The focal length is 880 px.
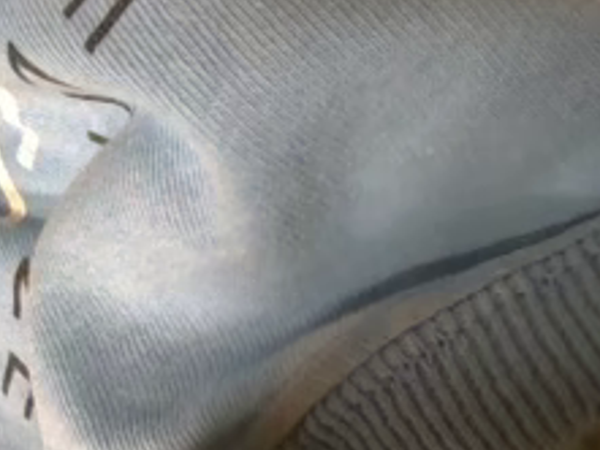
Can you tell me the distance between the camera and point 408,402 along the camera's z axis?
90mm

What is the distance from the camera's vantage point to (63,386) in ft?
0.374

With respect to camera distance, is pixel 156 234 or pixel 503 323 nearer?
pixel 503 323

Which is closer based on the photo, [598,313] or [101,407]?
[598,313]

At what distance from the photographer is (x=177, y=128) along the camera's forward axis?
10.2cm

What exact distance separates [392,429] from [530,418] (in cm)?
1.4

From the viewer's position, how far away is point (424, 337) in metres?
0.088

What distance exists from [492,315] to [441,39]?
0.027m

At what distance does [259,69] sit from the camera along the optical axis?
0.310ft

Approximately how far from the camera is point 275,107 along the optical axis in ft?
0.309

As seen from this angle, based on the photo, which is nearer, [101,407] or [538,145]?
[538,145]

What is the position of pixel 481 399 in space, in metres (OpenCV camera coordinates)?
(0.018, 0.017, 0.087)

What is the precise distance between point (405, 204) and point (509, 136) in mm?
13

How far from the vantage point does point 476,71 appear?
0.280 feet

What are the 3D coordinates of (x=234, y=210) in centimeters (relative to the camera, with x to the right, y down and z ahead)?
(-0.7, -0.2, 9.9)

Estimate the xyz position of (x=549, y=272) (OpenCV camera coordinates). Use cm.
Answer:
(2.4, 0.5, 8.4)

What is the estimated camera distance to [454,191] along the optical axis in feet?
0.296

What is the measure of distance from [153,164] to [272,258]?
0.065 ft

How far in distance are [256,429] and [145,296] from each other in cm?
2.2

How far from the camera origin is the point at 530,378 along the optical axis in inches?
3.32
